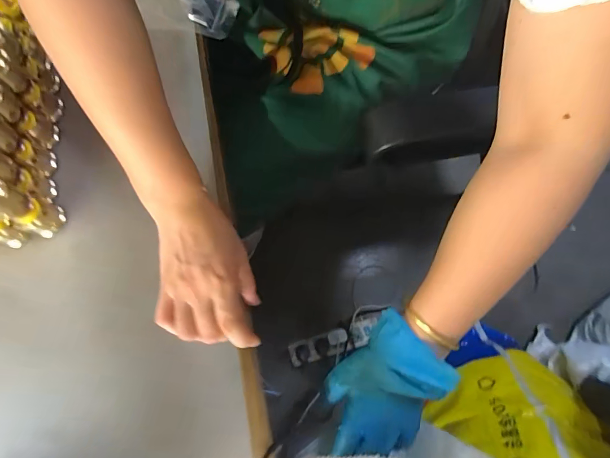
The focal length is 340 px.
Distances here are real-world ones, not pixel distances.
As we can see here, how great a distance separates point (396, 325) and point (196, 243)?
18.6 centimetres

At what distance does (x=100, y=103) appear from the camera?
0.815 feet

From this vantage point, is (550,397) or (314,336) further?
(314,336)

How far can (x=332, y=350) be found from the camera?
79.1 cm

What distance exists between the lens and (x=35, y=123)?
328 millimetres

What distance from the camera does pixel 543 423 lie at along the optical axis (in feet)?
1.674

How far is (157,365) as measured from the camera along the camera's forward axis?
31.9cm

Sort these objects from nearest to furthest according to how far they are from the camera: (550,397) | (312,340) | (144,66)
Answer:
(144,66)
(550,397)
(312,340)

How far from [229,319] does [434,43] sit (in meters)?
0.371

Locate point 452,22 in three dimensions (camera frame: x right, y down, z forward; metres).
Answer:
(0.158, -0.221, 0.376)

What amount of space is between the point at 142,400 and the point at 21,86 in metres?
0.318

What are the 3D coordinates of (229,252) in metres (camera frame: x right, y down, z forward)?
(-0.065, 0.020, 0.286)

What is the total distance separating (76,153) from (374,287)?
720mm

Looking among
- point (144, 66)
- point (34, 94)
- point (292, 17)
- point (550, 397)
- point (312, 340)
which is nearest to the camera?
point (144, 66)

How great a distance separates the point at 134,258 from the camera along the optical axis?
33.2 cm

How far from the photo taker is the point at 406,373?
288 millimetres

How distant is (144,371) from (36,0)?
0.301m

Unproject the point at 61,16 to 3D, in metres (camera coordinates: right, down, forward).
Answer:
(-0.161, -0.141, 0.224)

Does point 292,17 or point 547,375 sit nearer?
point 292,17

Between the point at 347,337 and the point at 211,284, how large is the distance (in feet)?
1.864

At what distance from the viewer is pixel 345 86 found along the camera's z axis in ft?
1.338

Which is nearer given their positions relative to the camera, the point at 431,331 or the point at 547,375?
the point at 431,331

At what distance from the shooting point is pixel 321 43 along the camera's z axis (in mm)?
402
